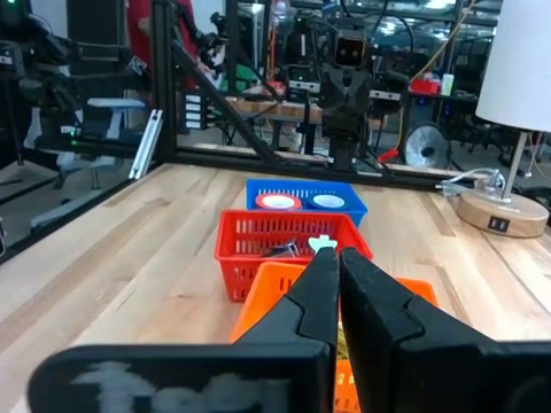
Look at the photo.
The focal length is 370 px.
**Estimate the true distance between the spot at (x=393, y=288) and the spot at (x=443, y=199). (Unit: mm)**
687 mm

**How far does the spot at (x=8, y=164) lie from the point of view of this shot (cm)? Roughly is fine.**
297 cm

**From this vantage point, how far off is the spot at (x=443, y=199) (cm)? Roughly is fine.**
69 cm

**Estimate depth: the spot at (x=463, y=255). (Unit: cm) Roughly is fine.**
49 cm

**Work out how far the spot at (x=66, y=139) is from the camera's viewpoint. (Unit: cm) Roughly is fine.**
83 cm

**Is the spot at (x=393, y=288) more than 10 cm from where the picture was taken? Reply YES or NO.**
NO

